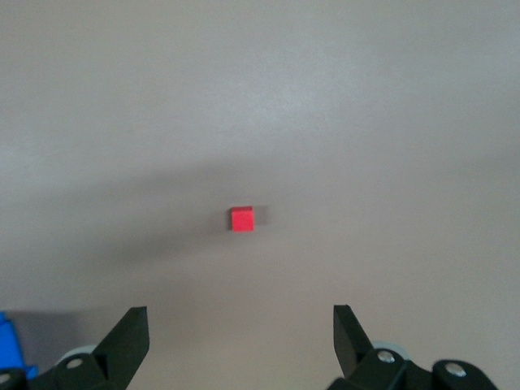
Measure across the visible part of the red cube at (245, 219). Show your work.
Physical size ~ 3.6 cm
Opposite edges: (231, 219), (253, 219)
Size in the image = 253 - 231 = 22 px
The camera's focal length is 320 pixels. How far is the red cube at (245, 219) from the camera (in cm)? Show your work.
Depth = focal length * physical size / size in the image = 320 * 3.6 / 22 = 52.4 cm
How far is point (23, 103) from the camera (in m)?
0.491
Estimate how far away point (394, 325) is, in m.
0.621
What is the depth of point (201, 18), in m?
0.485
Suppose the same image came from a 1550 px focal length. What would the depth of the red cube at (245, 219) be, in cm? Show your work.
Depth = focal length * physical size / size in the image = 1550 * 3.6 / 22 = 253.6 cm
